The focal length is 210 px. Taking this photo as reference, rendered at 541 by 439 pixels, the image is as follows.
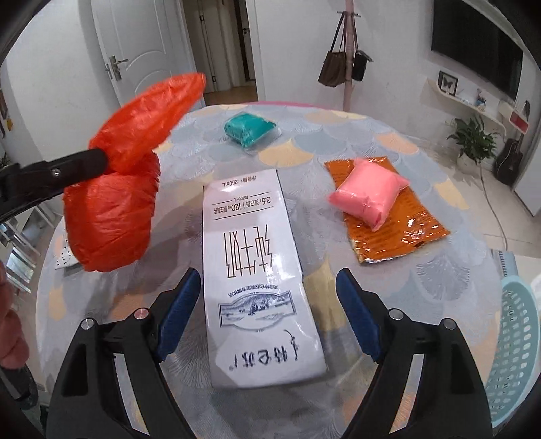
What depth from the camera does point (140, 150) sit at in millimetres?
83

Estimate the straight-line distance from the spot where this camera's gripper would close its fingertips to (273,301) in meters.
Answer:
0.032

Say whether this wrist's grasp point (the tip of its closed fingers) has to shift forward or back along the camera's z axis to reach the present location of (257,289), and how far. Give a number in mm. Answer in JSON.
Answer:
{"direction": "back", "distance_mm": 27}

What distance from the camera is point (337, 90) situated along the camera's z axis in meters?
1.311

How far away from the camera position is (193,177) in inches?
8.40

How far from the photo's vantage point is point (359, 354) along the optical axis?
10.0cm

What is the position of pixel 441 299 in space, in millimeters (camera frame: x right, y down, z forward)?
(124, 58, 104)

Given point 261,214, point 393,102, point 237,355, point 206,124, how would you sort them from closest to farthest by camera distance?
1. point 237,355
2. point 261,214
3. point 206,124
4. point 393,102

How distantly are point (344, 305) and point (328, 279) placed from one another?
37mm

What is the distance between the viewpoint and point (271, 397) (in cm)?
9.0

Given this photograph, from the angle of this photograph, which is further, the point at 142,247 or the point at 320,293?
the point at 320,293

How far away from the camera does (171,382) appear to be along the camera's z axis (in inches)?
3.80

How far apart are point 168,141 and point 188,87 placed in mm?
229

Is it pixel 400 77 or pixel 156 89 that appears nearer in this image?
pixel 156 89

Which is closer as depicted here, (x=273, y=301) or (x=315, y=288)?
(x=273, y=301)

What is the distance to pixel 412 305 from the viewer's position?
109 mm

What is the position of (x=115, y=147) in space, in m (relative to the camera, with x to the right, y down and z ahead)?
(-0.086, -0.040, 0.087)

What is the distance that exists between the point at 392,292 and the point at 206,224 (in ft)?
0.436

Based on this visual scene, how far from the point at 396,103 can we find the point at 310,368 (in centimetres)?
180.5

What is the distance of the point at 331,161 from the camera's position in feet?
0.636

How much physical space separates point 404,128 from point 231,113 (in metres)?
1.712

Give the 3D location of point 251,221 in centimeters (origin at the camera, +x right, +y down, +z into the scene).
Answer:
(-1.1, 0.1, 12.4)

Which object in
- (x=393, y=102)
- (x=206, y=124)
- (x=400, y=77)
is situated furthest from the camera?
(x=393, y=102)

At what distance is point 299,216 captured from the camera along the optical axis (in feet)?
0.544

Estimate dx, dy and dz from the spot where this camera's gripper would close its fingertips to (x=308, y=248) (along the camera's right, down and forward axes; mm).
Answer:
(26, -15, 19)

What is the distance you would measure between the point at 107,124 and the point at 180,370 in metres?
0.165

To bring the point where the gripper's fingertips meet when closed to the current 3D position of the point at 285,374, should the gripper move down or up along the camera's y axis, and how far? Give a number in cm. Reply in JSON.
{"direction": "down", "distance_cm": 3.4}
